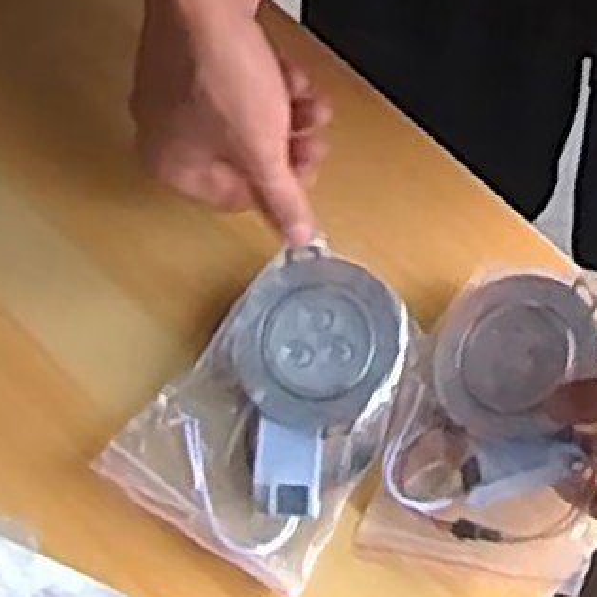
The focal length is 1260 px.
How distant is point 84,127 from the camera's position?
694mm

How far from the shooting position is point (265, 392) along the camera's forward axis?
1.959ft

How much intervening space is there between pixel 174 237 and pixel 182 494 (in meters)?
0.131

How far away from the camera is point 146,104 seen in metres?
0.554

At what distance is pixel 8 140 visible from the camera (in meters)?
0.693

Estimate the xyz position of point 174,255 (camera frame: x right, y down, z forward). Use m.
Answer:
(-0.061, -0.021, 0.643)

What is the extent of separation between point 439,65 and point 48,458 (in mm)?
288

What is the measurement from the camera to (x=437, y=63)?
681 mm

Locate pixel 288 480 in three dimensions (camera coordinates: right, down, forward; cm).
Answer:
(-0.5, 8.5, 58.8)

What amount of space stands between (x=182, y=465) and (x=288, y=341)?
0.078 metres

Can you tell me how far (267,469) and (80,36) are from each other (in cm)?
26.6

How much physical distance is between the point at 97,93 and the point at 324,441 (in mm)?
235

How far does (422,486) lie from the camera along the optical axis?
1.947 feet

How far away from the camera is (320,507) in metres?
0.587

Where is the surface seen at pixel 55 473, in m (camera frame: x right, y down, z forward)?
(-0.117, 0.085, 0.625)

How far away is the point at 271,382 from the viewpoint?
0.598 m

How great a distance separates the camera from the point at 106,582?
59.7 cm

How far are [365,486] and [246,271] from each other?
12.4 centimetres
